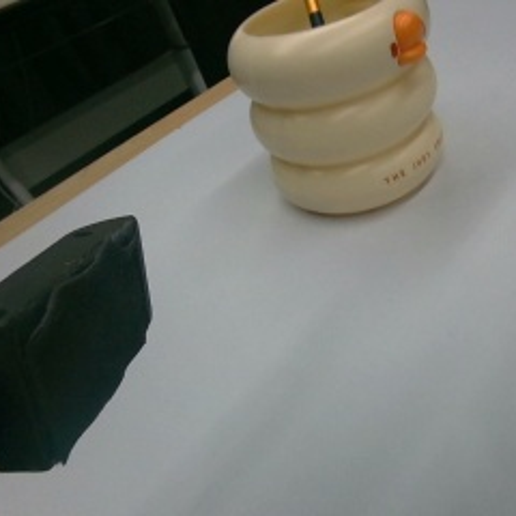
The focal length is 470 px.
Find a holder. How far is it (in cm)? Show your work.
Location: (340, 102)
Endpoints: (251, 114), (435, 94)
Apparent size = √((435 - 251)² + (114 - 94)²) = 185 px
Real size ≈ 9.4 cm
Depth = focal length · real size / apparent size = 470 · 9.4 / 185 = 23.9 cm
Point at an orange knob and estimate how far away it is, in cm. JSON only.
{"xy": [407, 35], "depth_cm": 20.2}
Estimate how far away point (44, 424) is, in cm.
6.6
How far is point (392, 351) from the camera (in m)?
0.190
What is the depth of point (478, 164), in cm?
27.0
